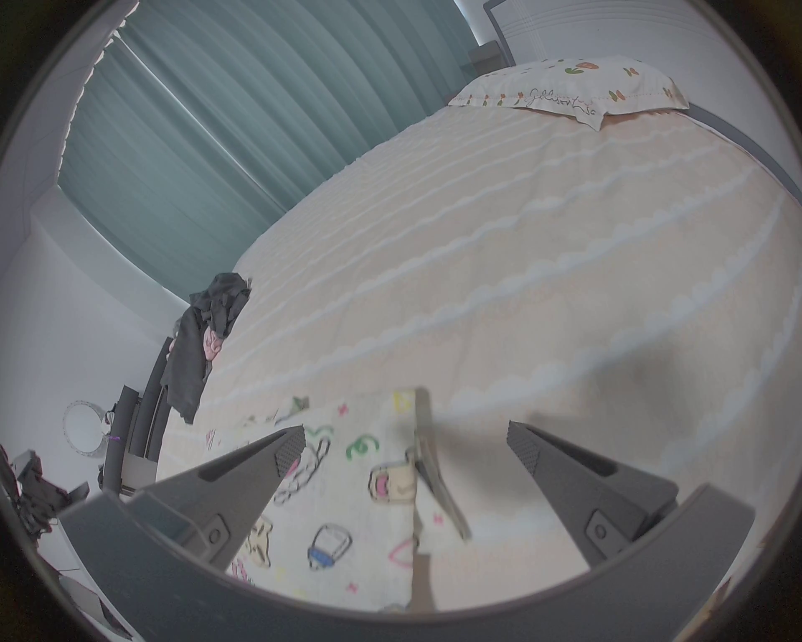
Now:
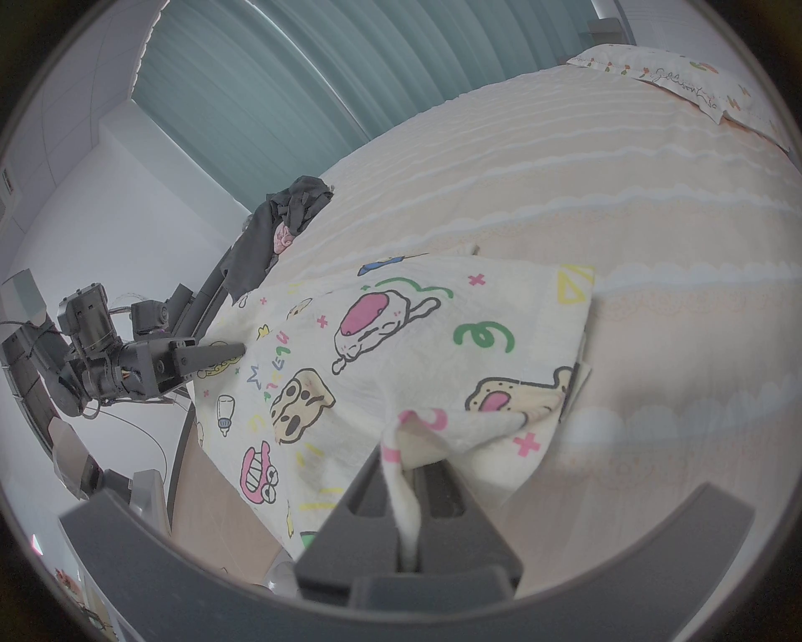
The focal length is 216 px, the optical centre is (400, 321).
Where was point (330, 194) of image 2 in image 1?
[247, 291]
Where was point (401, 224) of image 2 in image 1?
[300, 348]
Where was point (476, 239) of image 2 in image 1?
[352, 371]
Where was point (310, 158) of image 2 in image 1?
[228, 237]
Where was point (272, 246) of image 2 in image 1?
[203, 354]
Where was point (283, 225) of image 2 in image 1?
[210, 330]
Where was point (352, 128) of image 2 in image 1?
[265, 201]
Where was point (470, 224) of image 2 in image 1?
[347, 353]
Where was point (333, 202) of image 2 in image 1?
[251, 302]
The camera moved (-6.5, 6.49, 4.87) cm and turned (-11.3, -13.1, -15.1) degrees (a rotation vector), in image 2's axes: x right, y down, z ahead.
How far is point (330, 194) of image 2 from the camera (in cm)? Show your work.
Match in image 1: (247, 291)
Lens distortion: too large to triangulate
Depth by eye ~ 55.7 cm
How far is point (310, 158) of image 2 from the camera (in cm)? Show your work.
Match in image 1: (228, 237)
Lens distortion: too large to triangulate
Depth by eye ~ 141.5 cm
